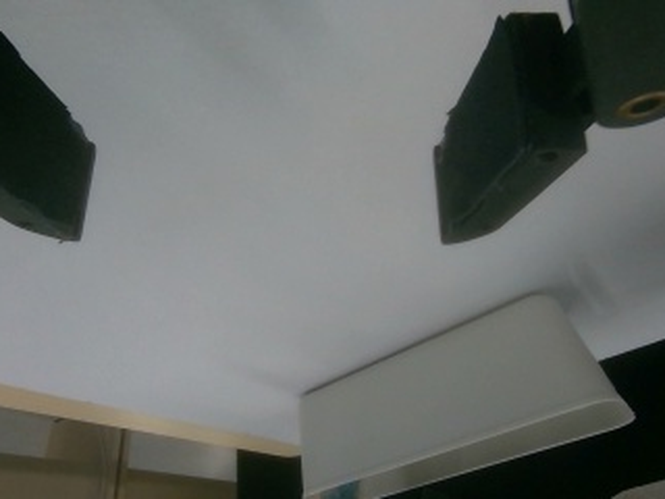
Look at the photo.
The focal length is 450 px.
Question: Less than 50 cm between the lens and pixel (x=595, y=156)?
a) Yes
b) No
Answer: a)

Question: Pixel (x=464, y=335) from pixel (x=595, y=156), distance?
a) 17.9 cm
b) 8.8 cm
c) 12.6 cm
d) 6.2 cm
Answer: a)

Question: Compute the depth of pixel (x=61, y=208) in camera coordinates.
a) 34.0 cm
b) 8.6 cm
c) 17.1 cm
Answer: b)

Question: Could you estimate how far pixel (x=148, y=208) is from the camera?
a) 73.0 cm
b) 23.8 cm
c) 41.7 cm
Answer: b)

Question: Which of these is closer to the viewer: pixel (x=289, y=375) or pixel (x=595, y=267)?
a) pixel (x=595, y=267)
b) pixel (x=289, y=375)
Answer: a)

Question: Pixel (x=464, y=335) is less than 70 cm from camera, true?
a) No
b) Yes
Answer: b)

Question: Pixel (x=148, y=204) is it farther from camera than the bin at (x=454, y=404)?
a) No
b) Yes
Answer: a)

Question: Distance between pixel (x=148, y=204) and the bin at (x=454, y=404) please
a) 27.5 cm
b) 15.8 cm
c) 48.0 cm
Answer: a)

